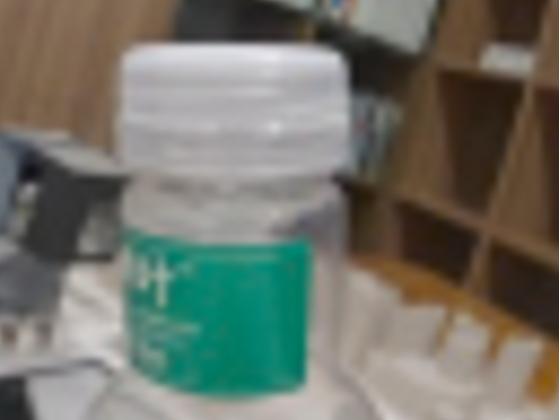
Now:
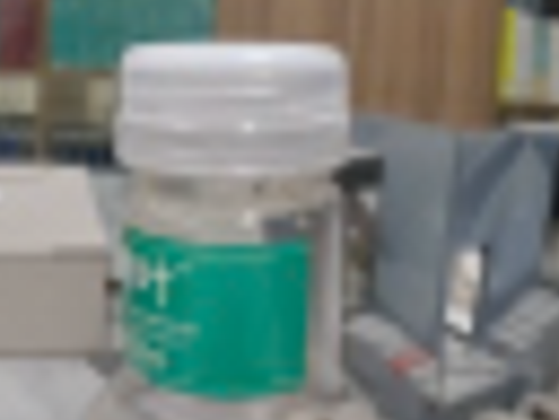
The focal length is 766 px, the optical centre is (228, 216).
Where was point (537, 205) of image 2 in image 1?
[3, 180]
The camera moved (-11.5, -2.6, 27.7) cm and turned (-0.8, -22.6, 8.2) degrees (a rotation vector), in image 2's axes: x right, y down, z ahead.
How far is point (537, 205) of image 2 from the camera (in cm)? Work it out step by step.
Match in image 1: (3, 180)
Lens distortion: too large to triangulate
Estimated depth ≈ 42.4 cm
